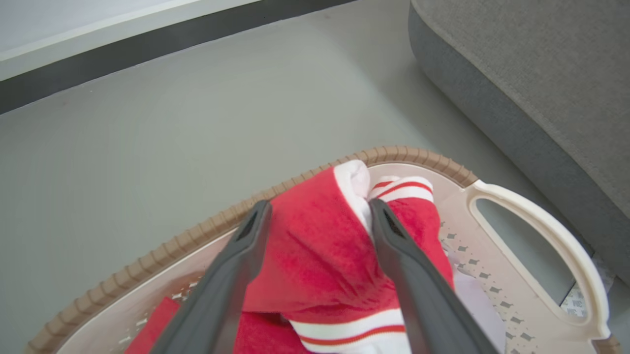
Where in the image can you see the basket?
(403,153)
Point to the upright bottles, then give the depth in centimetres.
Not in the image.
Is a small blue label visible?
No.
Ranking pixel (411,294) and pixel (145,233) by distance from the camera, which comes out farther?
Pixel (145,233).
